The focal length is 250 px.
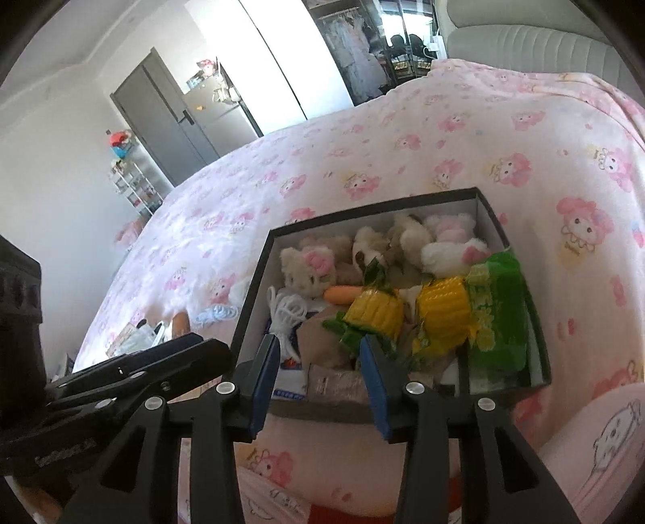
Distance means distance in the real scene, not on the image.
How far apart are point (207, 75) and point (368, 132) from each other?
1.71 meters

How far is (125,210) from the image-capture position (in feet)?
6.20

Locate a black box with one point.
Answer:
(534, 323)

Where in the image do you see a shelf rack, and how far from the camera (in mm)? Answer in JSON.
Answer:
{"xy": [133, 181], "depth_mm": 1941}

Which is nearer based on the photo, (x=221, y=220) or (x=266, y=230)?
(x=266, y=230)

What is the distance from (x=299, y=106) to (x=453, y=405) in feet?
6.67

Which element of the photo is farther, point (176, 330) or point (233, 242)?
point (233, 242)

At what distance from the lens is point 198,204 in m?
0.88

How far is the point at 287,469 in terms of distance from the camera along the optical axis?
24.2 centimetres

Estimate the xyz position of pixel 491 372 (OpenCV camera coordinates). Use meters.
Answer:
(0.147, 0.084, 0.165)

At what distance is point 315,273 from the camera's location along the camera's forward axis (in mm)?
284

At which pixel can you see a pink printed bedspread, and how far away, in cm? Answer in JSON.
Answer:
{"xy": [403, 153], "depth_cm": 52.1}

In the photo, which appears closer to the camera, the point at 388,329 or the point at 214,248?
the point at 388,329

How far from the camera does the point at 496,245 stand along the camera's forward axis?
0.22 meters

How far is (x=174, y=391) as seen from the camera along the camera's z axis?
86 millimetres

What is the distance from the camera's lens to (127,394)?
0.07 m

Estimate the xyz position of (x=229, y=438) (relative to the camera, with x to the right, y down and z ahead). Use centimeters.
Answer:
(-2.8, 5.0, 6.0)

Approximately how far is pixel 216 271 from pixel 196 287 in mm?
63

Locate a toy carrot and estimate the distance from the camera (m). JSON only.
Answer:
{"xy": [343, 293], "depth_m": 0.280}

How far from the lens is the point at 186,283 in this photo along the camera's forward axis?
0.55m

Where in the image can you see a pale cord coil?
(217, 313)

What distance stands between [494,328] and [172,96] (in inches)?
115.85

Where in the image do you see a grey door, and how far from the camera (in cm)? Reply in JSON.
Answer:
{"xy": [161, 117], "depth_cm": 187.0}
